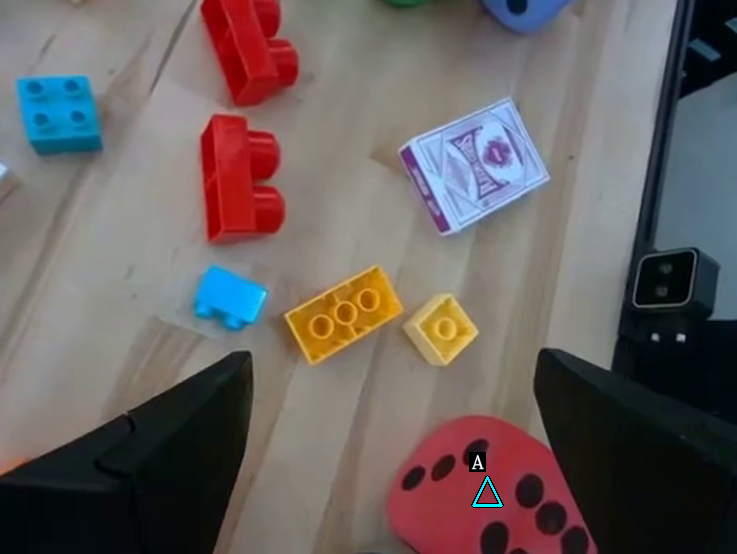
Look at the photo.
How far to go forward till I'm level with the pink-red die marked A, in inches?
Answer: The remaining forward travel before the fingers are even with the pink-red die marked A is 3.7 inches.
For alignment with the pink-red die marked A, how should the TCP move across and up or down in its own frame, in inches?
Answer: Lining the jaws up with the pink-red die marked A requires a translation of 2.1 inches right and 4.7 inches down.
